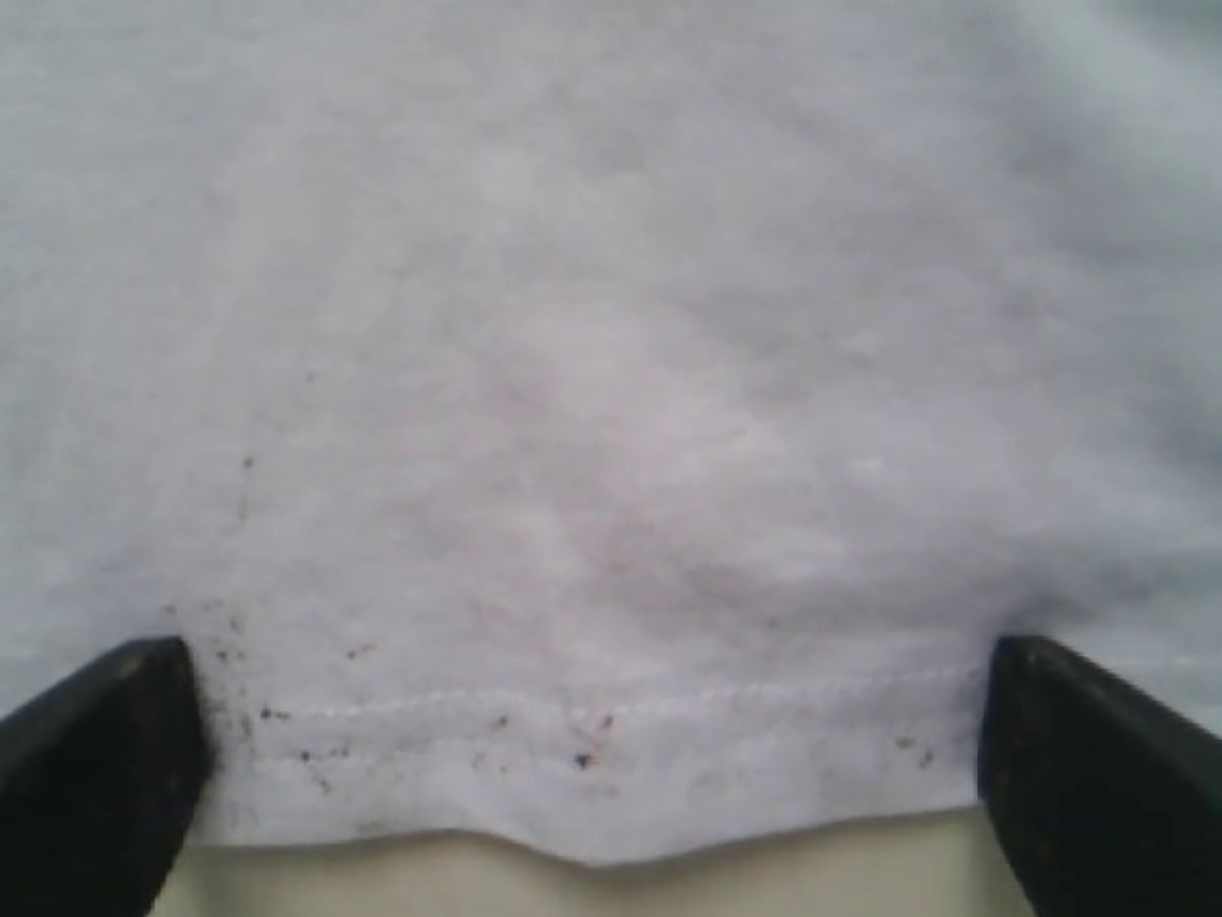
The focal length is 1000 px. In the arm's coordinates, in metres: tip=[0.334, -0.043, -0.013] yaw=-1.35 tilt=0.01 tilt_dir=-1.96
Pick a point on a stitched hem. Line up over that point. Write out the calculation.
Stitched hem: at (587, 734)
Going straight down, the gripper lands at: (596, 697)
Error right in the picture: about -0.001 m
Error up in the picture: about -0.005 m
Picture right, in the arm's axes = (cos(yaw), sin(yaw)) = (cos(-1.35), sin(-1.35)) = (0.219, -0.976)
Picture up, in the arm's axes = (-sin(yaw), cos(yaw)) = (0.976, 0.219)
Move = error right * picture right + error up * picture up = -0.001 * (0.219, -0.976) + (-0.005) * (0.976, 0.219) = (-0.005, 0.000) m
Target = tip + move = (0.334, -0.043) + (-0.005, 0.000) = (0.329, -0.043) m
Distance to move = sqrt((-0.005)^2 + 0.000^2) = 0.005 m
Lined up already (within 0.02 m)? 0.005 < 0.02, so yes
